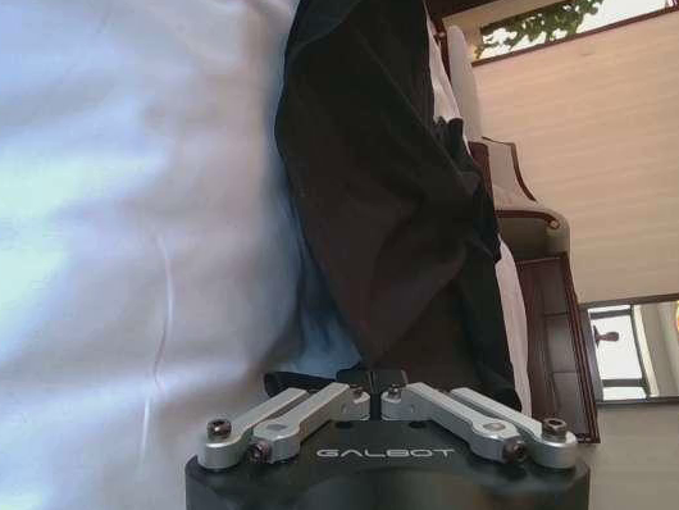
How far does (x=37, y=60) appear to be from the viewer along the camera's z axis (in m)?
0.18

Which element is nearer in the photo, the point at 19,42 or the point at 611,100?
the point at 19,42

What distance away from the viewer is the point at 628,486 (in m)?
2.98

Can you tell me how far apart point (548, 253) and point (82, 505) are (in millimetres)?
3405

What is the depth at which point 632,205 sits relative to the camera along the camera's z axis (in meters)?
3.56

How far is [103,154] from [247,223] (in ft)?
0.22

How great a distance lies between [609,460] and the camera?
3061mm

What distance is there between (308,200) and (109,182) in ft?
0.35

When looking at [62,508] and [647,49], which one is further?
[647,49]

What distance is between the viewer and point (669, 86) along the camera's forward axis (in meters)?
3.74

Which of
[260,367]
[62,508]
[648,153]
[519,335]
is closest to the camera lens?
[62,508]

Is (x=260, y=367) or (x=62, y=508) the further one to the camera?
(x=260, y=367)

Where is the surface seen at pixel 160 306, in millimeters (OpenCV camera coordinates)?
(-65, 19, 183)

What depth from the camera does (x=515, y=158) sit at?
3984 millimetres

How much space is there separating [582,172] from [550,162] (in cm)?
25.3

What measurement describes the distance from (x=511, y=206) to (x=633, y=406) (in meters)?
1.48

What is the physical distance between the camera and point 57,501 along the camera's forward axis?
140 mm

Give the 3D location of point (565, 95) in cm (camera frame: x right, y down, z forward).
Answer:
(184.4, -130.2, 406.9)

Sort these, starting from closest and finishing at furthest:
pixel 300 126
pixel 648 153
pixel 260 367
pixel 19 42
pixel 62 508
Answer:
1. pixel 62 508
2. pixel 19 42
3. pixel 260 367
4. pixel 300 126
5. pixel 648 153

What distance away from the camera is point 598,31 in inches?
163.15

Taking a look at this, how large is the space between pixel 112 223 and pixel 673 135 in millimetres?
4341

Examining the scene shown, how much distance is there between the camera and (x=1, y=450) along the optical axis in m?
0.14

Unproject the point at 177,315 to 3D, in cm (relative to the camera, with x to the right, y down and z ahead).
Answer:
(-6.1, 2.3, 18.7)
